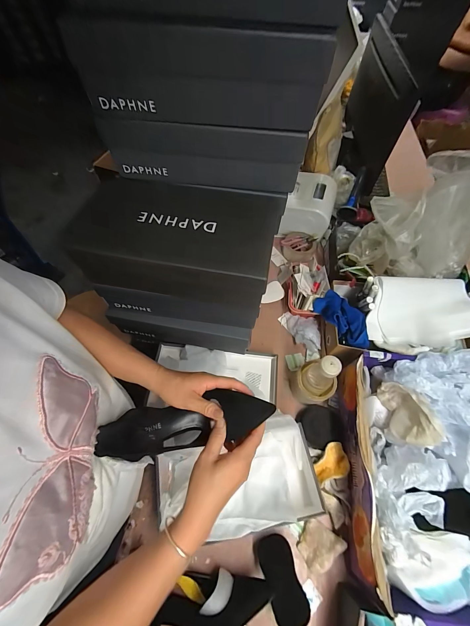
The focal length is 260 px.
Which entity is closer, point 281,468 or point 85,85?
point 85,85

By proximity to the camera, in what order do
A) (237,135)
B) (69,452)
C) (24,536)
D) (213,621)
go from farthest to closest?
(213,621) → (237,135) → (69,452) → (24,536)

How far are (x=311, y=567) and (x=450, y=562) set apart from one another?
228 millimetres

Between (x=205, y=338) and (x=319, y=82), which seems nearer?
(x=319, y=82)

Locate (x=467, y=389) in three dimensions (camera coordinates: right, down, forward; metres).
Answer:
(0.437, 0.143, 0.496)

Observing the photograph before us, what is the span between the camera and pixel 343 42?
1.976 feet

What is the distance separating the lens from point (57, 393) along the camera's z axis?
0.260 metres

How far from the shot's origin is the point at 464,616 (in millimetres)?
376

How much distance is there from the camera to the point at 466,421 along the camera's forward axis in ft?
1.525

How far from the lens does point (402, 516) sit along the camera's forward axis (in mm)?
403

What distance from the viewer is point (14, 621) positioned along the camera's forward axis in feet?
0.616

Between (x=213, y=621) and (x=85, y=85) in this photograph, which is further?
(x=213, y=621)

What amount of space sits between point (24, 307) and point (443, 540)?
665 millimetres

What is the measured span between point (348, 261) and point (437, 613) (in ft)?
2.222

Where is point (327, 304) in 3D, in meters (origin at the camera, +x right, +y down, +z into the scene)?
(0.228, -0.022, 0.650)

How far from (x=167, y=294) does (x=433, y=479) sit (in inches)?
19.74

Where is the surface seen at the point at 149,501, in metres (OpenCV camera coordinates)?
(-0.177, 0.390, 0.546)

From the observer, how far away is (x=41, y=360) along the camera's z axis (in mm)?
260

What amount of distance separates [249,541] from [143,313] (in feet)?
1.648

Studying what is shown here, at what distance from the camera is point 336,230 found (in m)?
0.798

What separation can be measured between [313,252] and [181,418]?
0.639 m

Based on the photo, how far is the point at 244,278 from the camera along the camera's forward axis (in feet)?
1.206

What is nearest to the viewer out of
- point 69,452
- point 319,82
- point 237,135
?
point 69,452
